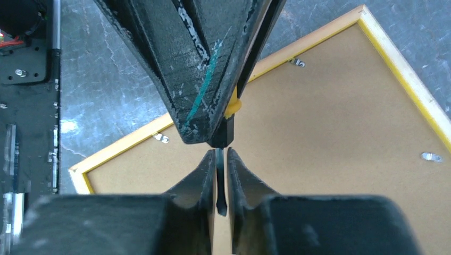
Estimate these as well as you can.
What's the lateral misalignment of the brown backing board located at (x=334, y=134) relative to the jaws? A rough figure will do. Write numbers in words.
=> right five inches
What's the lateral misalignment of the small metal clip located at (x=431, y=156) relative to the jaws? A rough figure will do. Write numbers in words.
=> right ten inches
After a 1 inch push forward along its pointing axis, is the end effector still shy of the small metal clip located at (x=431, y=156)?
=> yes
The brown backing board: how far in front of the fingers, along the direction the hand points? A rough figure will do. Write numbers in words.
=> four inches
